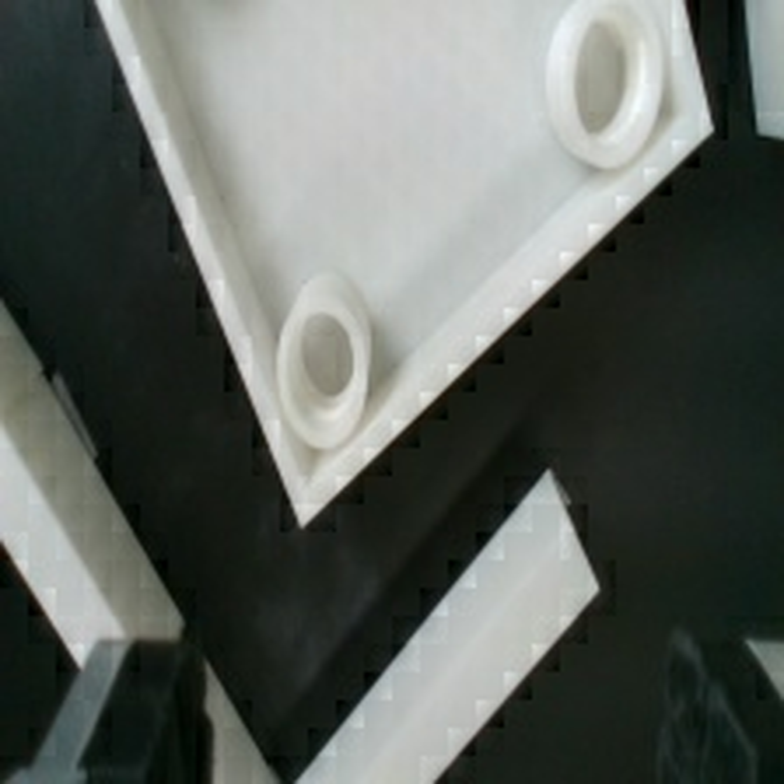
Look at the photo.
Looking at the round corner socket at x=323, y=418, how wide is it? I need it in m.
Close to 0.03 meters.
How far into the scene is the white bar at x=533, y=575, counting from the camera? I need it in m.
The depth is 0.22 meters.
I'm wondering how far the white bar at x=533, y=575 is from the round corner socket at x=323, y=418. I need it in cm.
The distance is about 9 centimeters.
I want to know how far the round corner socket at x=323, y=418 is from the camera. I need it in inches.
Roughly 8 inches.
